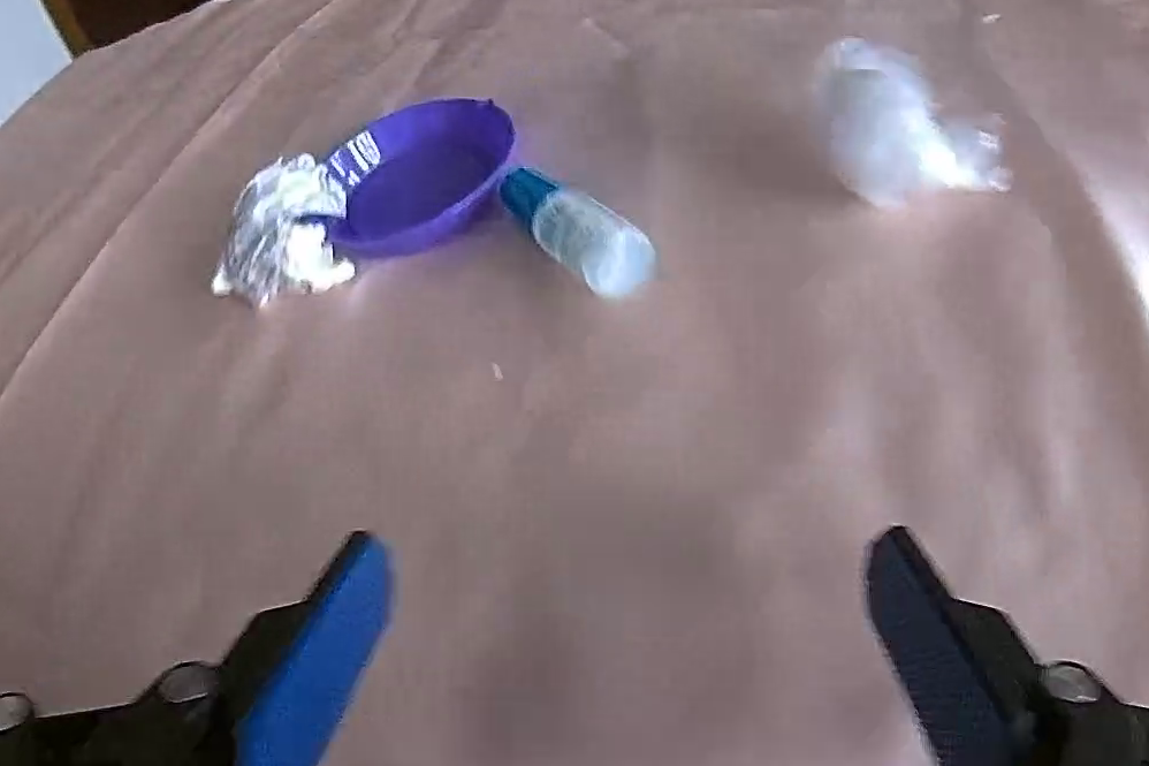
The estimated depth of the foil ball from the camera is 18.5 cm.
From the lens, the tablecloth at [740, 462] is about 14.6 cm away.
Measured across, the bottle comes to 1.9 cm.
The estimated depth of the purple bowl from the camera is 23.2 cm.
